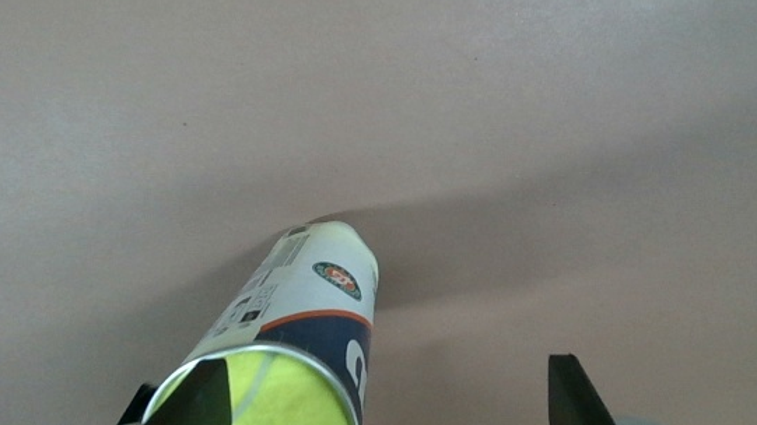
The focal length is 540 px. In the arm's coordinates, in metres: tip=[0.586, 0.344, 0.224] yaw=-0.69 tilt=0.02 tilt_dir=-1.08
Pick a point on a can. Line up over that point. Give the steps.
Can: pixel (293, 333)
Spot straight below the gripper: (400, 213)
Gap right in the image ≈ -0.035 m
Gap up in the image ≈ -0.002 m
Image right, in the arm's axes = (cos(yaw), sin(yaw)) = (cos(-0.69), sin(-0.69)) = (0.771, -0.637)
Image up, in the arm's axes = (-sin(yaw), cos(yaw)) = (0.637, 0.771)
Move = gap right × image right + gap up × image up = -0.035 × (0.771, -0.637) + (-0.002) × (0.637, 0.771) = (-0.028, 0.021) m
New position = tip + move = (0.586, 0.344) + (-0.028, 0.021) = (0.558, 0.365) m
Distance to move = √((-0.028)² + 0.021²) = 0.035 m
Already lined up (within 0.02 m)? 0.035 ≥ 0.02, so no
